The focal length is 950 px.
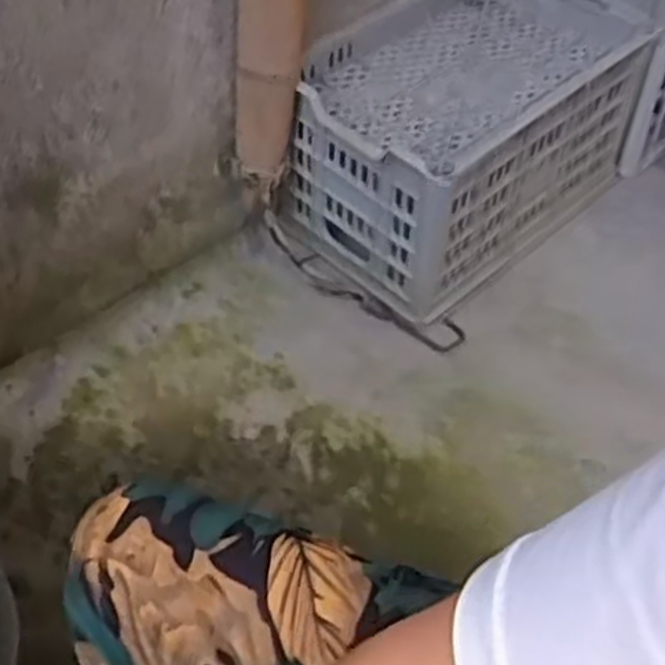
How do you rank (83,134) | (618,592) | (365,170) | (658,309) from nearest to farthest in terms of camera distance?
1. (618,592)
2. (83,134)
3. (365,170)
4. (658,309)

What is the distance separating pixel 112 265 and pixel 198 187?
14.3 cm

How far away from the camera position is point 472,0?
1.352 metres

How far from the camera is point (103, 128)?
1.012 meters

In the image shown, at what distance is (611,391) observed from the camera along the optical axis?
1.139 m

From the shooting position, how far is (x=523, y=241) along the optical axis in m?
1.302

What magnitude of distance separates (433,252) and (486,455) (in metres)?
0.251

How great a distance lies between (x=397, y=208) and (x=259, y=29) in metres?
0.261

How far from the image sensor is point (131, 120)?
1035 mm

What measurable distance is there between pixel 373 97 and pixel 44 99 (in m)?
0.431

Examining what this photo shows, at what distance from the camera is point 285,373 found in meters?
1.116

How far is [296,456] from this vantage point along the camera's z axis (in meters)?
1.071

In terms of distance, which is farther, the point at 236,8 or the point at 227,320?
the point at 227,320

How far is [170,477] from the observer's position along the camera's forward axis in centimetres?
101.3

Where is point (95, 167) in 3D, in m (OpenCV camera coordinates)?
(-0.259, -0.181, 1.039)

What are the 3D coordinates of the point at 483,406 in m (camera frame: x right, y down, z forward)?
(0.179, 0.087, 1.127)

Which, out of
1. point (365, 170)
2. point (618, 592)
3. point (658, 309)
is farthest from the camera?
point (658, 309)

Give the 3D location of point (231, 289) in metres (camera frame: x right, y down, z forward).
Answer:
(-0.128, -0.055, 1.217)

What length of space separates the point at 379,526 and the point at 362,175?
401 mm

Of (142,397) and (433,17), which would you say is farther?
(433,17)

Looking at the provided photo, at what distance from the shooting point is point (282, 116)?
109.3 centimetres

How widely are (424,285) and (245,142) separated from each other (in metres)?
0.282
